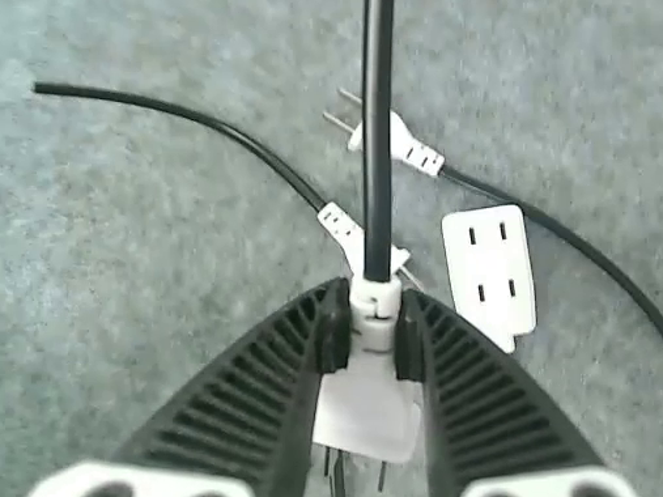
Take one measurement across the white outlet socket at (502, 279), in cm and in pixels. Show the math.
Real span ≈ 3.2 cm
Edges: (450, 287), (531, 275)
Apparent span = √((531 − 450)² + (287 − 275)²) = 82 px
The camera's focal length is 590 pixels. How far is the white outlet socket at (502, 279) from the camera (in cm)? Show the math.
Depth = focal length × real span ÷ apparent span = 590 × 3.2 ÷ 82 = 23.0 cm
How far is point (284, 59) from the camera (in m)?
0.26
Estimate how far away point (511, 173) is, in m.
0.25
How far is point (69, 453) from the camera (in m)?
0.23
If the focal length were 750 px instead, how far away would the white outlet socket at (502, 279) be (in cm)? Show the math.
Depth = focal length × real span ÷ apparent span = 750 × 3.2 ÷ 82 = 29.3 cm
